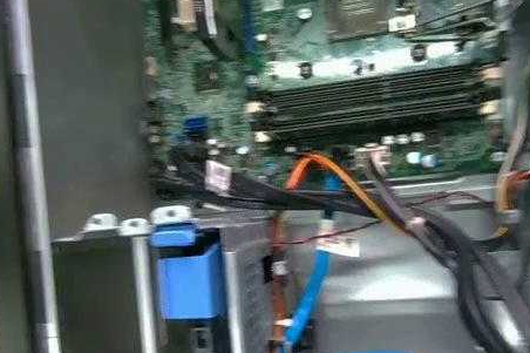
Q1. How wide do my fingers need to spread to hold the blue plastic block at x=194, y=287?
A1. ~2.7 cm

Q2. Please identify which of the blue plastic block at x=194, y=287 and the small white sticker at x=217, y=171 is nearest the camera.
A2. the blue plastic block

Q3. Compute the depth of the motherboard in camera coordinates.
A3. ~32.5 cm

